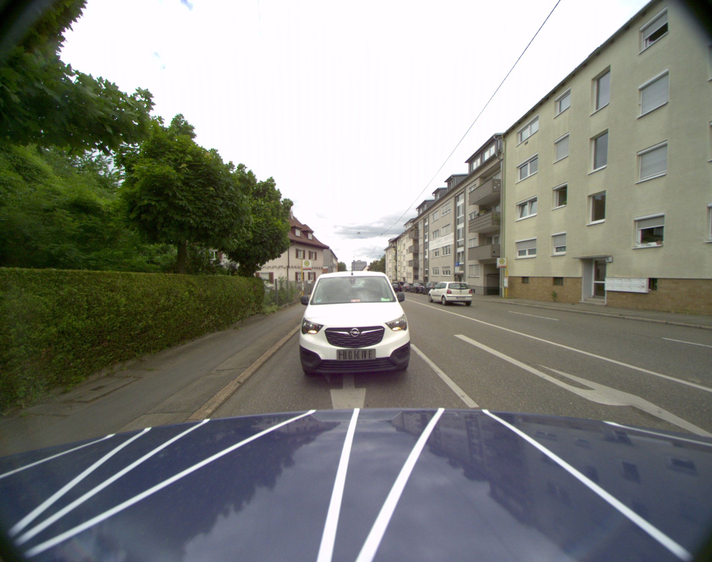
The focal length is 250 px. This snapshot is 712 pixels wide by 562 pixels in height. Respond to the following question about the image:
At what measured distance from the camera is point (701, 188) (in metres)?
9.18

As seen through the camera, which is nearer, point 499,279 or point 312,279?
point 499,279

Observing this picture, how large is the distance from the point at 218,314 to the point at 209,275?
4454mm

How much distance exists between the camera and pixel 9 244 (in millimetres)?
7104

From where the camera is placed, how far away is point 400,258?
209ft

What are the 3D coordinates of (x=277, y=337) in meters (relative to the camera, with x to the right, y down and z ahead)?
(-2.40, 1.60, 7.48)

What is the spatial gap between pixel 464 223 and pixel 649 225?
60.2ft

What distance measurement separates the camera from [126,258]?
896 centimetres

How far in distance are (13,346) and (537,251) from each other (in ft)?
71.7

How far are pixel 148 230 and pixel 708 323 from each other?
16.8m

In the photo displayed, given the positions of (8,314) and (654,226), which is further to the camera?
(654,226)

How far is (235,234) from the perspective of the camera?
699cm

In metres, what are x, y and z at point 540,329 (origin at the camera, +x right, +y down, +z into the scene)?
(5.91, 1.48, 8.08)

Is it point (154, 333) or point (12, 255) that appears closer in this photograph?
point (154, 333)

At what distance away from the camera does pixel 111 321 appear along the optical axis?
3.82m

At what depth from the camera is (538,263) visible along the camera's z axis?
56.5 feet

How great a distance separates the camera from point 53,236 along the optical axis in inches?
292

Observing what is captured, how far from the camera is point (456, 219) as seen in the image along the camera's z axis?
30284 millimetres

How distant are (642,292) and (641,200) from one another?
4.04 m

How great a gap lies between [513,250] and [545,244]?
3217mm

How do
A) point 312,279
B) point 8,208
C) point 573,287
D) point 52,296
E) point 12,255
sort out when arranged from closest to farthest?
point 52,296
point 8,208
point 12,255
point 573,287
point 312,279

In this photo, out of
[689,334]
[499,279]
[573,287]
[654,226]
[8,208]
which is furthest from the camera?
[499,279]

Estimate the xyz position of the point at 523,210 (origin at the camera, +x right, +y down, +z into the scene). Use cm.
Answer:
(1287, -564, 1930)
